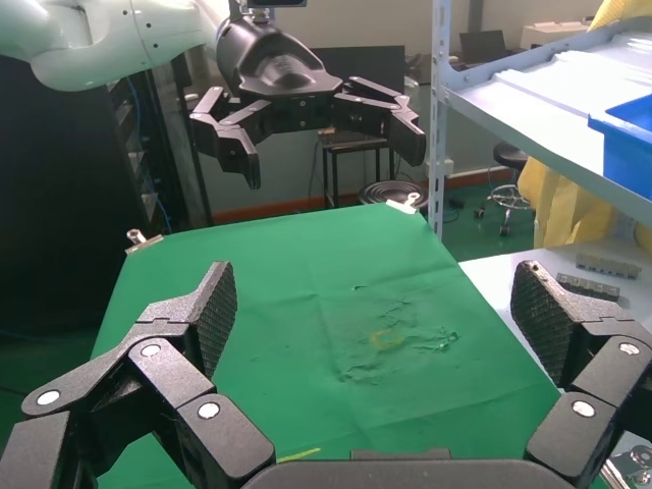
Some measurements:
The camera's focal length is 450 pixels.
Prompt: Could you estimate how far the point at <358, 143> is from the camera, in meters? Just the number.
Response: 2.307

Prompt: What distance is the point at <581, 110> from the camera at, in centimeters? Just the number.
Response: 53.4

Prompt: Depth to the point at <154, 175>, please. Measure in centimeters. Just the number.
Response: 236.8

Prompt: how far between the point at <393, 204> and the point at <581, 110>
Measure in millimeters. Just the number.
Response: 465

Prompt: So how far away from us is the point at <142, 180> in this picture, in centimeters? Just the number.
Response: 206.8

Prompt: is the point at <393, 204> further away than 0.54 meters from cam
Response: yep

